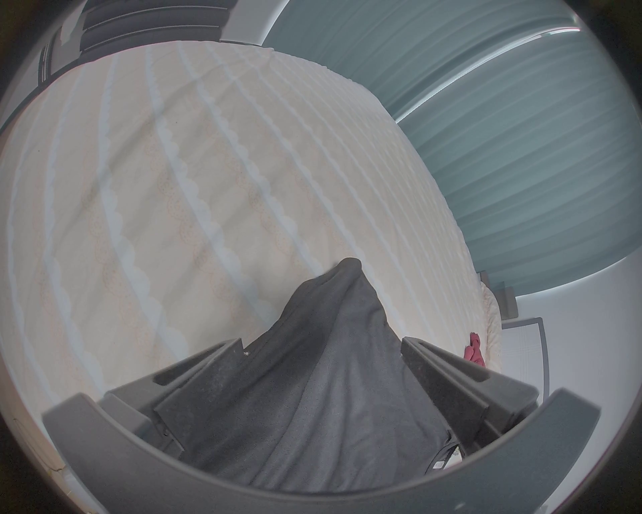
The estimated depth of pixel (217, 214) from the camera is 149 millimeters.
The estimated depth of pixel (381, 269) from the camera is 271 millimeters.
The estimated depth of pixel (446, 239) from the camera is 586 millimeters.
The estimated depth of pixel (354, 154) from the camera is 339 millimeters.
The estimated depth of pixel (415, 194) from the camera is 495 millimeters.
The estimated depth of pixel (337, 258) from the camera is 223 millimeters.
